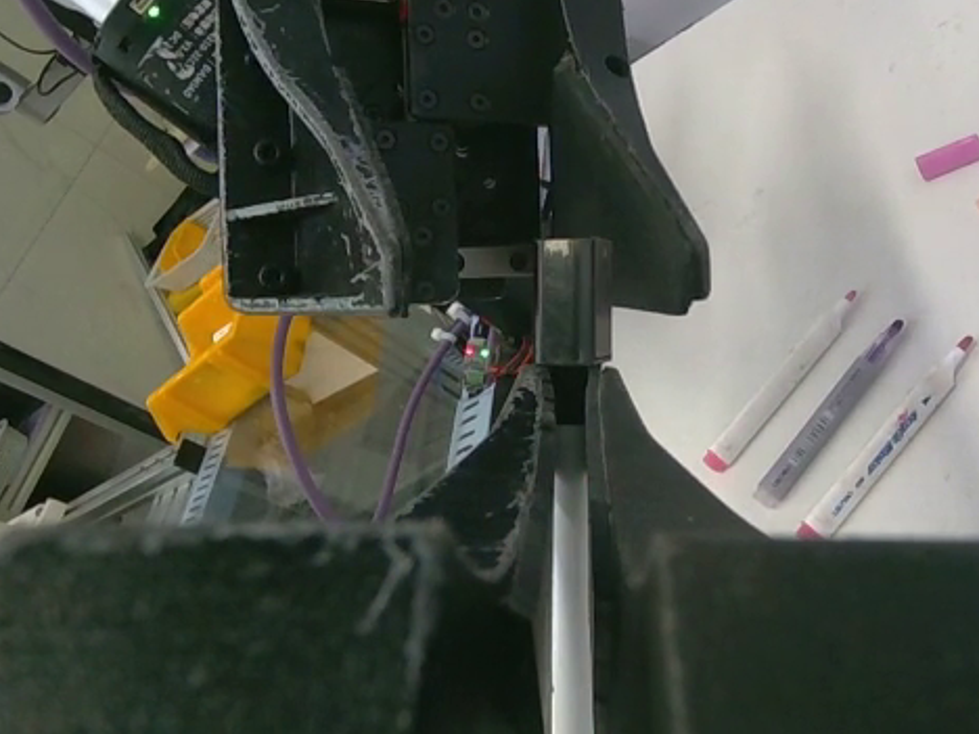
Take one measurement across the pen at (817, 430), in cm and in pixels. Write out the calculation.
True size: about 10.5 cm
Edge pixels: (762, 503), (902, 321)
Apparent size = sqrt((902 - 762)^2 + (503 - 321)^2) = 230 px
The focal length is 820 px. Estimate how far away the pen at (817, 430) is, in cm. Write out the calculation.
Distance from the camera = focal length * true size / apparent size = 820 * 10.5 / 230 = 37.4 cm
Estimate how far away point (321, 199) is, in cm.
17.7
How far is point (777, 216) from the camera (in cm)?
46.9
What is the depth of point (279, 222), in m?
0.194
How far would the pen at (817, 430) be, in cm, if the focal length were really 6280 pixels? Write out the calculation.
Distance from the camera = focal length * true size / apparent size = 6280 * 10.5 / 230 = 286.7 cm
